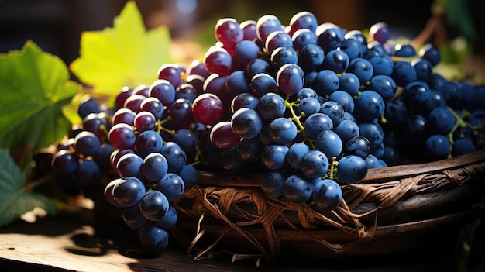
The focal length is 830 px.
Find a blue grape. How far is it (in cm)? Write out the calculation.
Location: (298, 188)
Endpoints: (283, 191), (314, 184)
Size in the image = √((314 − 283)² + (191 − 184)²) = 32 px
Actual size ≈ 1.7 cm
Depth = focal length × actual size ÷ size in the image = 830 × 1.7 ÷ 32 = 44.1 cm
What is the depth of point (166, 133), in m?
0.492
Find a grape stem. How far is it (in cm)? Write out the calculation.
Location: (297, 120)
Endpoints: (287, 95), (312, 149)
Size in the image = √((312 − 287)² + (149 − 95)²) = 60 px
Actual size ≈ 3.2 cm
Depth = focal length × actual size ÷ size in the image = 830 × 3.2 ÷ 60 = 44.3 cm
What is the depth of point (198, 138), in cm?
49.3
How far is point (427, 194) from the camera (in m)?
0.451
